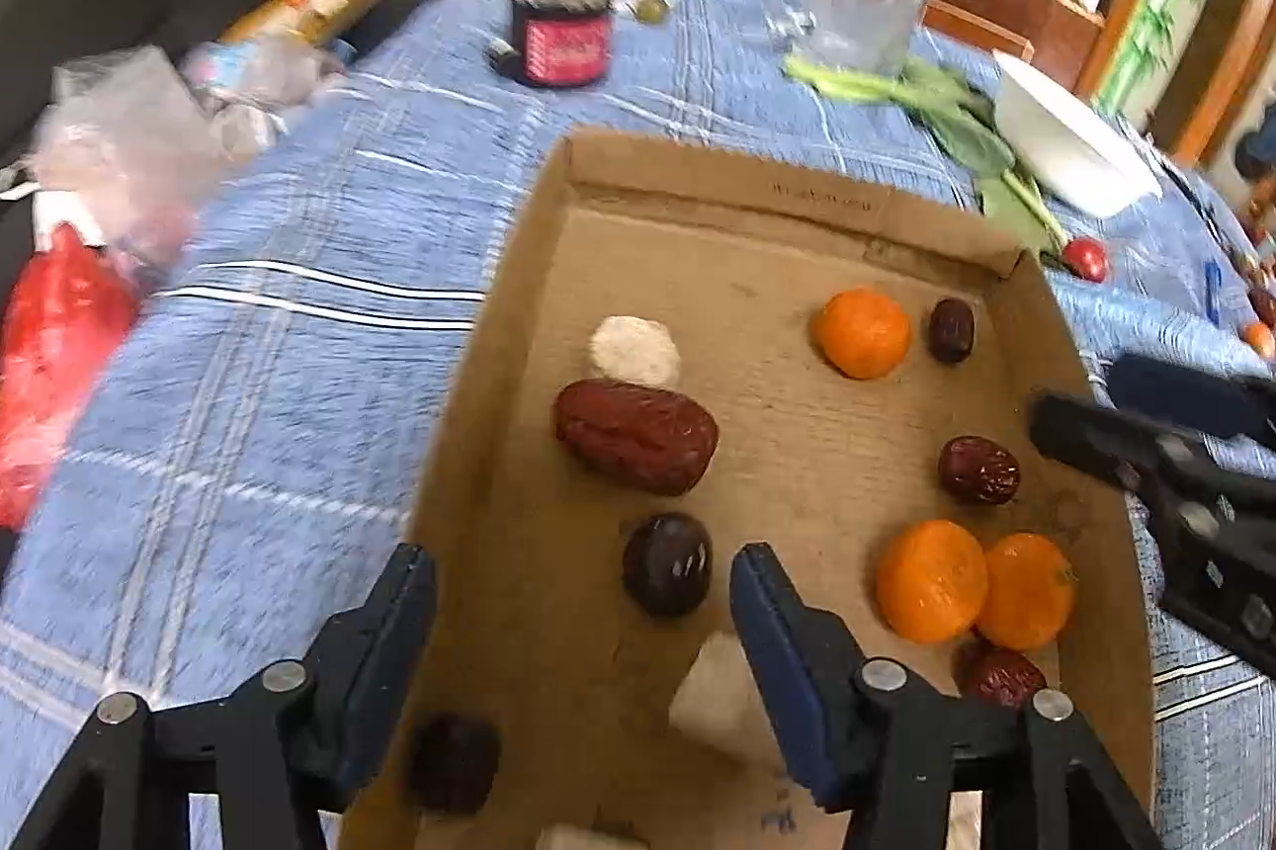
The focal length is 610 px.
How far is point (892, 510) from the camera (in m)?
0.17
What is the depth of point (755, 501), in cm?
17.1
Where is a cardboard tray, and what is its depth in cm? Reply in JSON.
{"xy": [726, 248], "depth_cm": 23.2}
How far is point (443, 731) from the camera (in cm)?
11.9
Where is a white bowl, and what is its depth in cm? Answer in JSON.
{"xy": [1067, 146], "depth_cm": 25.6}
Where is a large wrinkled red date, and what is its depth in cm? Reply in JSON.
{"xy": [649, 440], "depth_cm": 15.4}
